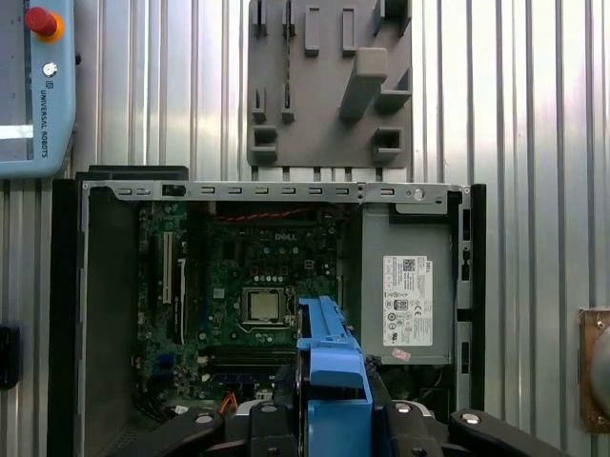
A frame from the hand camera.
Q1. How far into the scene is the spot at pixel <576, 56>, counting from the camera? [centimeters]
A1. 49.1 cm

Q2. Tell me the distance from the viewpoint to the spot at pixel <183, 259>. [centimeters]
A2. 40.0 cm

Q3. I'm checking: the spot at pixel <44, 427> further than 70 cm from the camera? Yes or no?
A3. no

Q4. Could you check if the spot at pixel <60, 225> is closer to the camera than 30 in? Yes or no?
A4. yes

